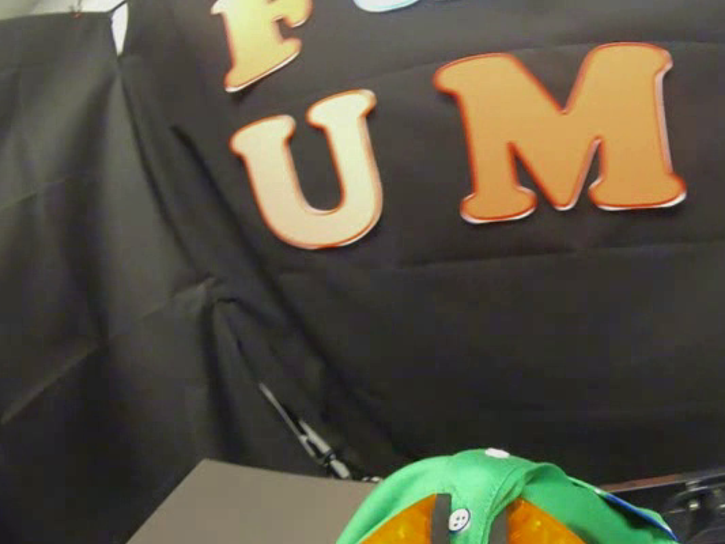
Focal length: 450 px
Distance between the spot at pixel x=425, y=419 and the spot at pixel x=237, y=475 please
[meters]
0.717 m
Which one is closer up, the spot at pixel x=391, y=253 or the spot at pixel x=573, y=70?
the spot at pixel x=573, y=70
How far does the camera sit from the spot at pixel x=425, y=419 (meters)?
1.066 m
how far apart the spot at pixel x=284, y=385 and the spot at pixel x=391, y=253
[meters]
0.587 m
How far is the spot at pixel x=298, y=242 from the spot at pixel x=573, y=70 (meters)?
0.675 m
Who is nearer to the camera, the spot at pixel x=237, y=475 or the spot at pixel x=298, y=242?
the spot at pixel x=237, y=475
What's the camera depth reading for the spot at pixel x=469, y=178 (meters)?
0.753 m
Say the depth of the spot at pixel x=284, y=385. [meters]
1.212 m
